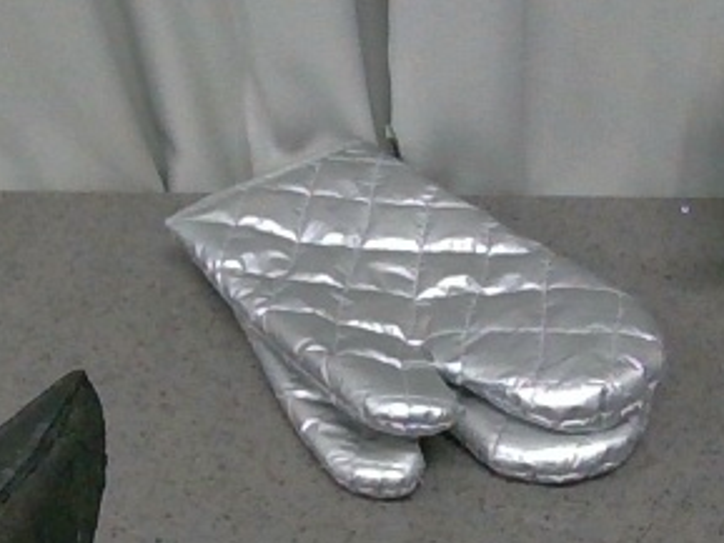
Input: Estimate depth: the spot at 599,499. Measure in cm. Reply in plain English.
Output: The spot at 599,499 appears at a camera distance of 45.9 cm.
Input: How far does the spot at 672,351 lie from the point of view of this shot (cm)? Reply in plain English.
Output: The image puts the spot at 672,351 at a depth of 54.2 cm.
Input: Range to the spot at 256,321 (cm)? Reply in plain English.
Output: Seen from the camera, the spot at 256,321 lies at a depth of 52.0 cm.
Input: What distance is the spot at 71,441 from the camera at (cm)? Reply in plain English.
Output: Along the camera's viewing axis, the spot at 71,441 is 9.1 cm out.
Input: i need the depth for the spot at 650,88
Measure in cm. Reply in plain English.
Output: The spot at 650,88 lies at roughly 62.4 cm from the camera.
